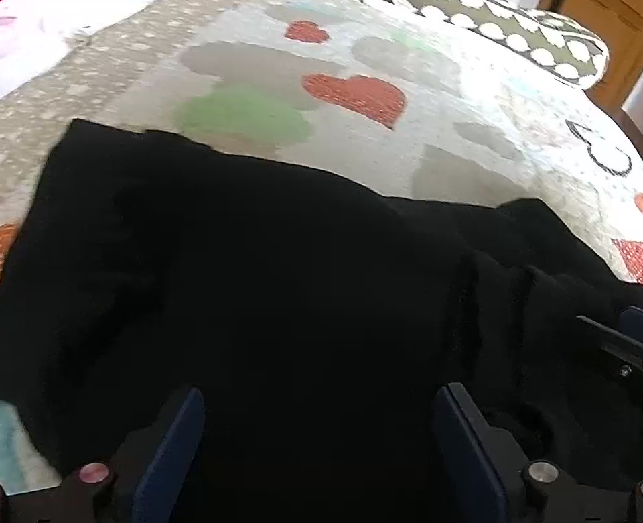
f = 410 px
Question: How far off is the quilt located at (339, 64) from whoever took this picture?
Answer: approximately 14.5 inches

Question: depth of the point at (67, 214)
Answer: approximately 5.2 inches

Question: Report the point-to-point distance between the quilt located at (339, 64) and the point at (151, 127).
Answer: approximately 8.1 inches

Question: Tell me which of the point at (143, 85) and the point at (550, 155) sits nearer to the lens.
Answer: the point at (143, 85)

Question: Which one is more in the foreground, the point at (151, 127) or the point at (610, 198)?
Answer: the point at (151, 127)

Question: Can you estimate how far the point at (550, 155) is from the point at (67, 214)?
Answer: approximately 15.9 inches

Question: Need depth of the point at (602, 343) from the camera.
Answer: approximately 5.5 inches

